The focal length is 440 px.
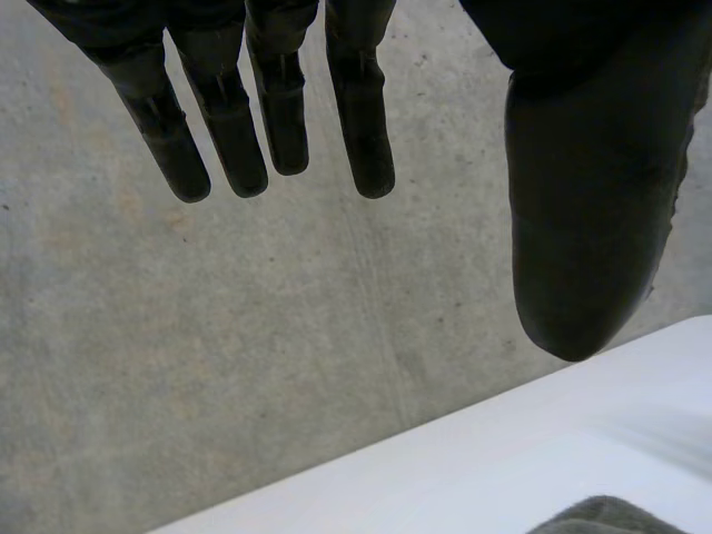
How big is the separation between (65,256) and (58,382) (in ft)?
0.539

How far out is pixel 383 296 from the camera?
2.234 ft

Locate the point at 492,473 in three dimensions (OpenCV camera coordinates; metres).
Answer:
(0.170, 0.255, 0.546)

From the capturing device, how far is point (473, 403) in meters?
0.719

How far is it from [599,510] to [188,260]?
1.778 ft

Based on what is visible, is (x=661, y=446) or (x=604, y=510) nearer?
(x=604, y=510)

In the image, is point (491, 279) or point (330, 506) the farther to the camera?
point (491, 279)

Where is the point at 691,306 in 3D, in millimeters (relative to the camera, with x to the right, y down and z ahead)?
(644, 69, 833)

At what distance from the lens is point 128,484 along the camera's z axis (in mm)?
584

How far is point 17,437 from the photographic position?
55.2 centimetres

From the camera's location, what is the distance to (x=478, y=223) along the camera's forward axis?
72.5 cm

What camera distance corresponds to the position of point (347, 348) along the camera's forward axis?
0.665 metres

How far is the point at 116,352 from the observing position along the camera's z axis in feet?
1.907

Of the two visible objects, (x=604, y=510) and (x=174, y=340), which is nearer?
(x=604, y=510)

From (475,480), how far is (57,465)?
0.538 meters

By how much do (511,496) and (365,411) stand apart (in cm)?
24.2

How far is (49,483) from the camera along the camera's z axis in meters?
0.560

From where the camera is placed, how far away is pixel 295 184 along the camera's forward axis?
64.6 cm

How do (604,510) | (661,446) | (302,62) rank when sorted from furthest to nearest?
1. (302,62)
2. (661,446)
3. (604,510)

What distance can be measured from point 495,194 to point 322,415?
0.456 meters

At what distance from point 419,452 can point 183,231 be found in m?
0.456

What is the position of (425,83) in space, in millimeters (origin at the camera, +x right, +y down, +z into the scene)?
(110, -300, 699)

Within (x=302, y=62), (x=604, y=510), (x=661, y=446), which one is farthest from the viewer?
(x=302, y=62)
